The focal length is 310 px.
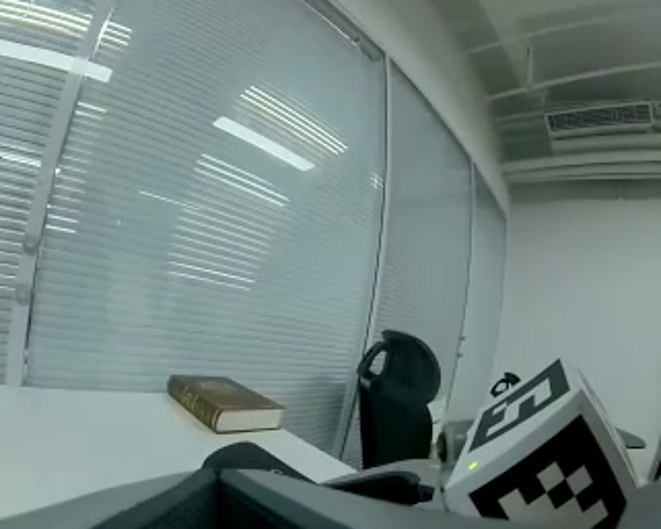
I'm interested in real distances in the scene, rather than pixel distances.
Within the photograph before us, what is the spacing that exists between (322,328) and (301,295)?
0.150m

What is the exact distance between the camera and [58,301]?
0.444 metres

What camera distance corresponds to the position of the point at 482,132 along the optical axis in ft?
8.988

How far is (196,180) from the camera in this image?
0.711 m

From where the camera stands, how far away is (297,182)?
97.0 cm

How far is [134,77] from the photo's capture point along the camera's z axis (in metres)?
0.598

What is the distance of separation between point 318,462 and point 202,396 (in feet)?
0.795

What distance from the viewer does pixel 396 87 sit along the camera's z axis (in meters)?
1.541

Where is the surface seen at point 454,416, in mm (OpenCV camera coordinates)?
(920, 1013, 2094)

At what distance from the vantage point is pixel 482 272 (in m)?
2.449

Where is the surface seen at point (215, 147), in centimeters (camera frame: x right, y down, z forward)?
(-27.7, -31.2, 75.6)

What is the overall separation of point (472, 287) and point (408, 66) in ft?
4.659

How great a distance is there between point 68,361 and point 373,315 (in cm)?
103.8

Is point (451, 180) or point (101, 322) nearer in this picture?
point (101, 322)

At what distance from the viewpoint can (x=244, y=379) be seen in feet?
2.574

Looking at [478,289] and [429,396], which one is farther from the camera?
[478,289]

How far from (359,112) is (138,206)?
979 mm

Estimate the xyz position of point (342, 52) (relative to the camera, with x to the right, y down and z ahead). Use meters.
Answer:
(0.099, -0.866, 1.237)

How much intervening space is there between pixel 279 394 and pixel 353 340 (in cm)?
38.2

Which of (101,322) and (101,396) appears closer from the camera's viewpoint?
(101,396)

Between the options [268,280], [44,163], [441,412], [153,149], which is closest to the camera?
[44,163]

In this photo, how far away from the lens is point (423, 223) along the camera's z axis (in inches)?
63.87

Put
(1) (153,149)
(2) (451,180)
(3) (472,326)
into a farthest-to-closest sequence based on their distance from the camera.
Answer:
(3) (472,326), (2) (451,180), (1) (153,149)
